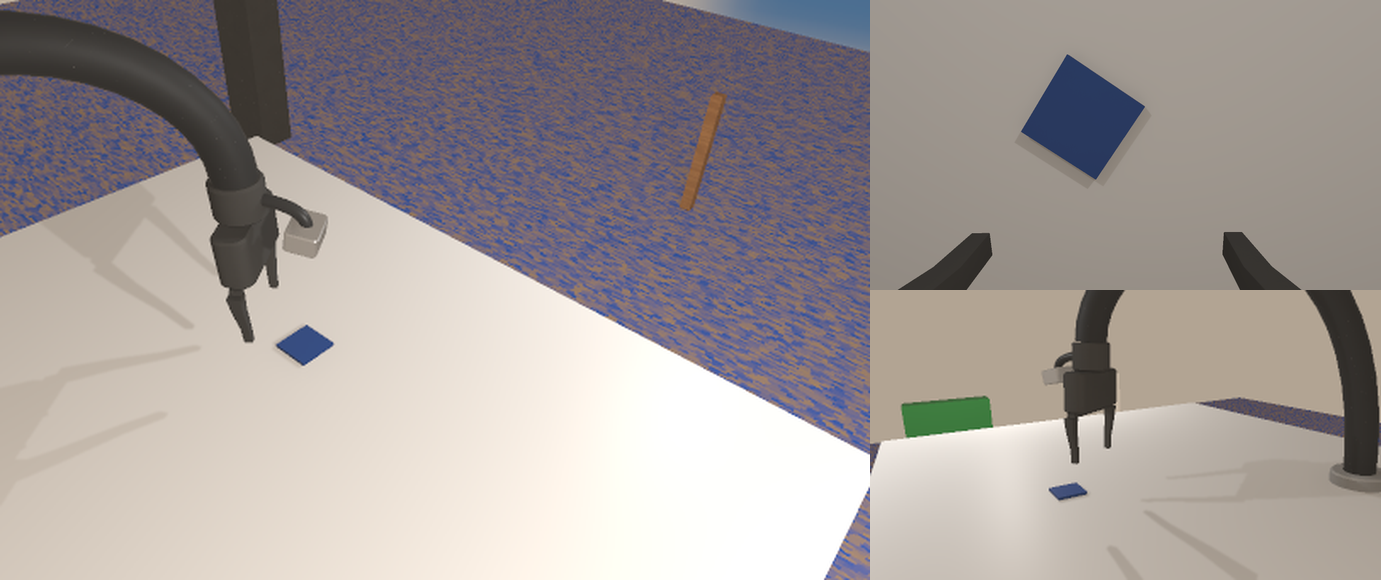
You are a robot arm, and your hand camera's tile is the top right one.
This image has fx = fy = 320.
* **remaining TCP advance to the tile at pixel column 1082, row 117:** 61 mm
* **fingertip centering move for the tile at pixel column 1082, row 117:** 17 mm to the left and 39 mm up
